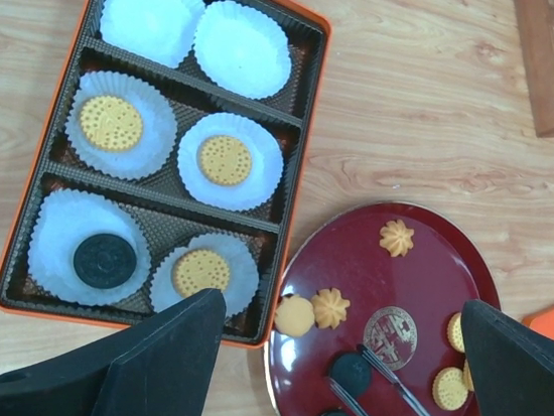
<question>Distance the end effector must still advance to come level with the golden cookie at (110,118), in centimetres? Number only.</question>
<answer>22.9</answer>
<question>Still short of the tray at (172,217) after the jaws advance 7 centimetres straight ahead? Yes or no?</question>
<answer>yes</answer>
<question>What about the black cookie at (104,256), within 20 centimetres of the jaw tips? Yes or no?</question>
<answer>no</answer>
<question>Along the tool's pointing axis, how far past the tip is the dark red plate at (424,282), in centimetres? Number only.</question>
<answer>21.6</answer>
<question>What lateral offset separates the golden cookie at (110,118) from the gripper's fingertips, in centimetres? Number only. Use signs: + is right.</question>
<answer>-19.8</answer>
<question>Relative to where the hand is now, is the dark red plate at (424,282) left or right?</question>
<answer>right</answer>
